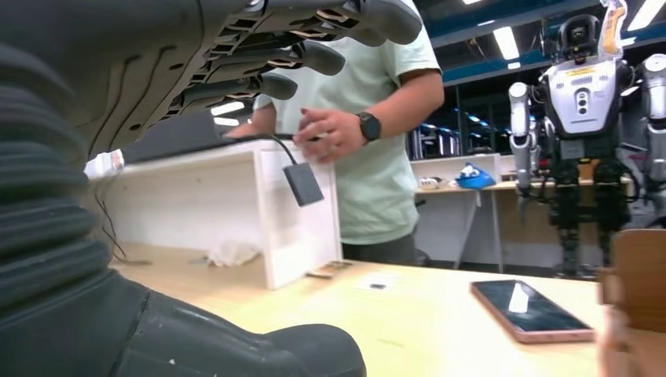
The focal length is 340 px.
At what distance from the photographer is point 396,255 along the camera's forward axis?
0.845 m

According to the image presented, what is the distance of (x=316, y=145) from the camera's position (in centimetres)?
63.1

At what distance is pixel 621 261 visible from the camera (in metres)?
0.219
